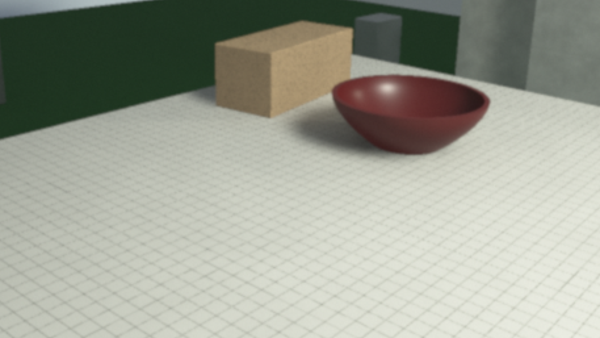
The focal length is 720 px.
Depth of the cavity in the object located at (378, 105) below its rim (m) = 0.038
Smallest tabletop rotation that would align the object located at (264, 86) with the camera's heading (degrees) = 32
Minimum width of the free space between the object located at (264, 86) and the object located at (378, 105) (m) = 0.064
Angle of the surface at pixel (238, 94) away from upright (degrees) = 0
